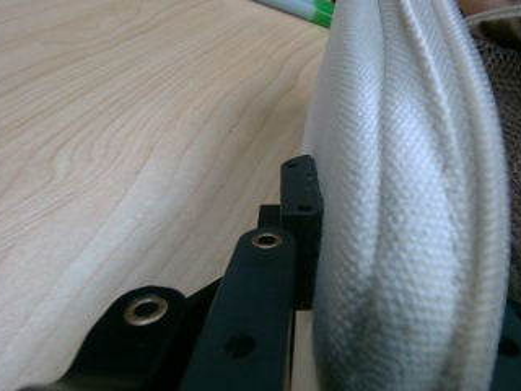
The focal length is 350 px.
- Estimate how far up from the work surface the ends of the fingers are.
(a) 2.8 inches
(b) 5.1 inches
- (a) 2.8 inches
